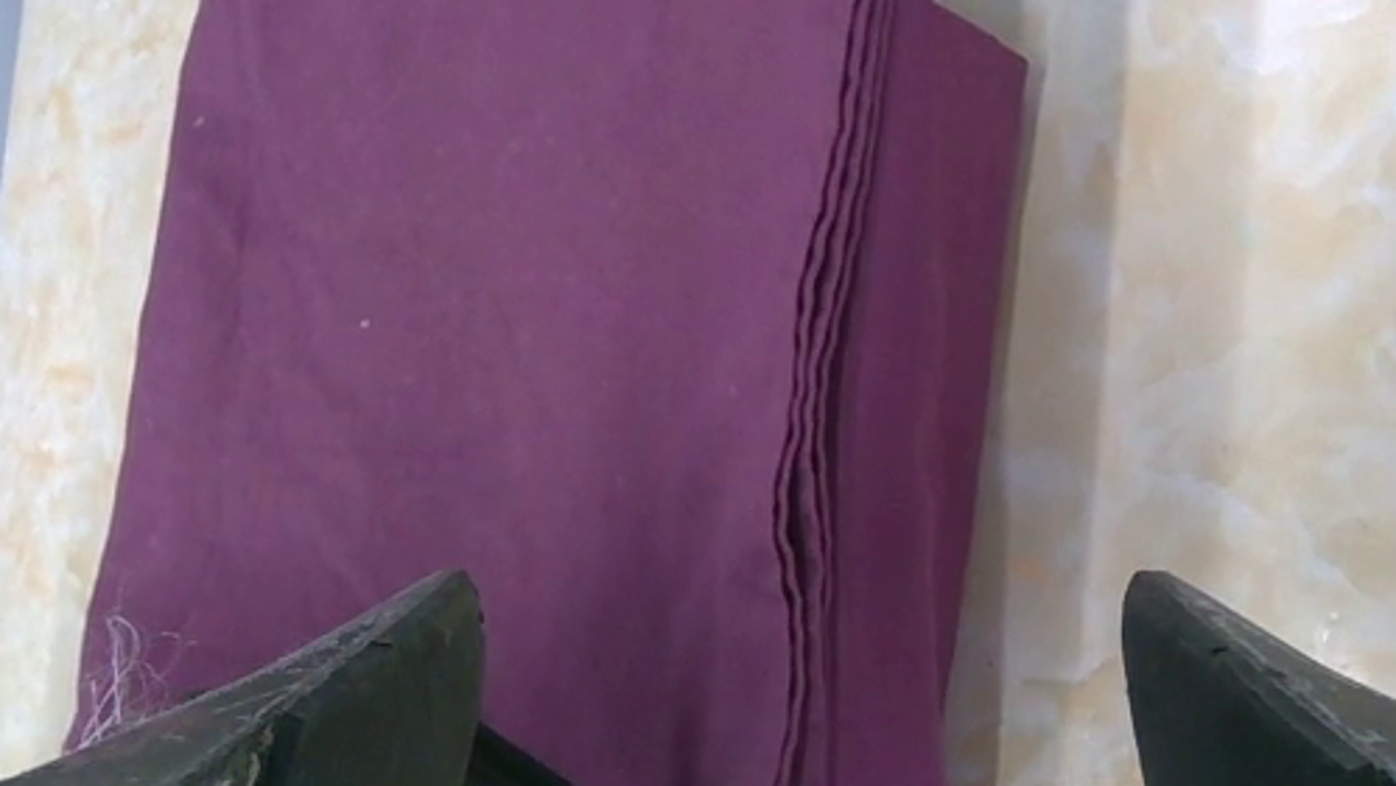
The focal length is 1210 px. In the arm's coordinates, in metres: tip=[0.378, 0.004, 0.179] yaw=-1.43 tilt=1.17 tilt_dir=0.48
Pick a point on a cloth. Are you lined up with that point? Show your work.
Cloth: at (574, 303)
Going straight down, the gripper lands at: (1244, 624)
Offset right in the image ≈ -0.165 m
Offset up in the image ≈ 0.090 m
Image right, in the arm's axes = (cos(yaw), sin(yaw)) = (cos(-1.43), sin(-1.43)) = (0.140, -0.990)
Image up, in the arm's axes = (-sin(yaw), cos(yaw)) = (0.990, 0.140)
Move = offset right * image right + offset up * image up = -0.165 * (0.140, -0.990) + 0.090 * (0.990, 0.140) = (0.066, 0.176) m
Target = tip + move = (0.378, 0.004) + (0.066, 0.176) = (0.444, 0.180) m
Length of the move = sqrt(0.066^2 + 0.176^2) = 0.188 m
Lined up (within 0.02 m)? 0.188 >= 0.02, so no
